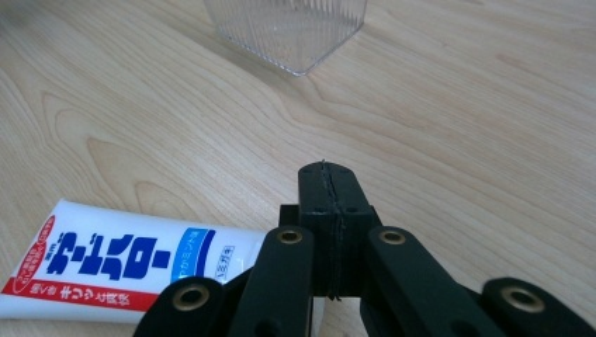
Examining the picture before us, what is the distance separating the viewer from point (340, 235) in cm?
7.9

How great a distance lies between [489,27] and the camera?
0.230 metres

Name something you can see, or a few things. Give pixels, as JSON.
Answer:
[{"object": "clear container", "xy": [287, 31]}]

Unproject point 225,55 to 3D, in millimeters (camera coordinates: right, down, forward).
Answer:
(-55, -87, 235)

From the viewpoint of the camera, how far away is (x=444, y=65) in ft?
0.697

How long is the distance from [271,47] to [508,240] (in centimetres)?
18.2

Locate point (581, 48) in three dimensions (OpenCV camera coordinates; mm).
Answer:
(197, -83, 211)

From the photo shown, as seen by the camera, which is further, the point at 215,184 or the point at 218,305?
the point at 215,184

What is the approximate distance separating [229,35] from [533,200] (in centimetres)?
22.8

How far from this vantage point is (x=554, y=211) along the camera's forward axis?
0.152 meters

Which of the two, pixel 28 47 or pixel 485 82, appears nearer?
pixel 485 82

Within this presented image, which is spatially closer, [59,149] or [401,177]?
[401,177]

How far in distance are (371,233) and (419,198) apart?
10.0 centimetres

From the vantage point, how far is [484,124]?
183 mm

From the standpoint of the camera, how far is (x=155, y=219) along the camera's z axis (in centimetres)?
14.2

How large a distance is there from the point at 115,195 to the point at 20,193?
6.3cm

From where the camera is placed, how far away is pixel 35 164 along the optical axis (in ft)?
0.637

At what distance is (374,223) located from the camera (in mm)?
81
